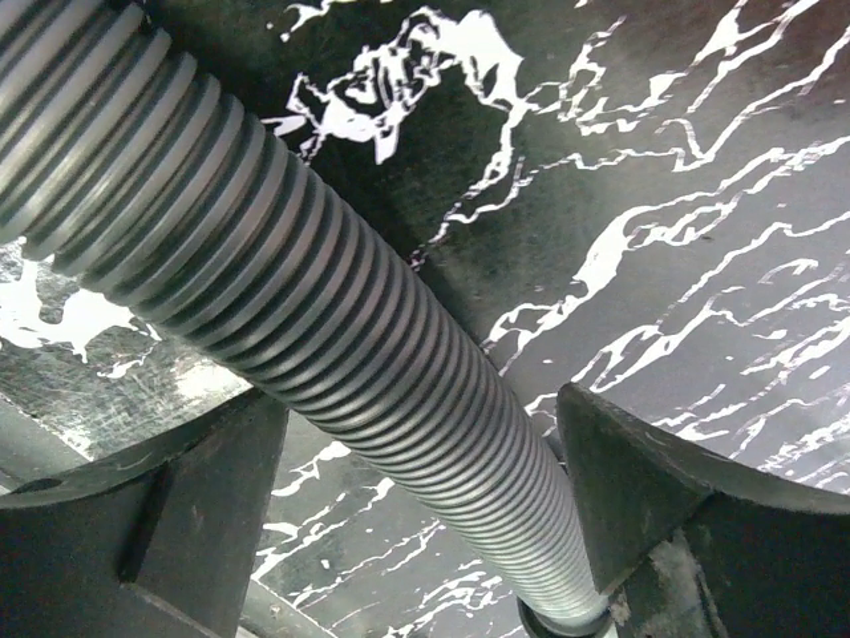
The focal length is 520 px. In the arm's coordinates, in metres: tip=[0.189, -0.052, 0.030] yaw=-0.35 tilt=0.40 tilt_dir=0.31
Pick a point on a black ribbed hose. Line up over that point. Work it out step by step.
Black ribbed hose: pixel (140, 176)
Going straight down, the gripper lands at: (420, 391)
Error right in the picture: about -0.054 m
Error up in the picture: about 0.071 m
Picture right, in the arm's axes = (cos(yaw), sin(yaw)) = (cos(-0.35), sin(-0.35)) = (0.939, -0.343)
Picture up, in the arm's axes = (-sin(yaw), cos(yaw)) = (0.343, 0.939)
Move = error right * picture right + error up * picture up = -0.054 * (0.939, -0.343) + 0.071 * (0.343, 0.939) = (-0.026, 0.085) m
Goal = tip + move = (0.189, -0.052) + (-0.026, 0.085) = (0.163, 0.033) m
Distance to move = sqrt((-0.026)^2 + 0.085^2) = 0.089 m
Lined up before the move (within 0.02 m)? 0.089 >= 0.02, so no
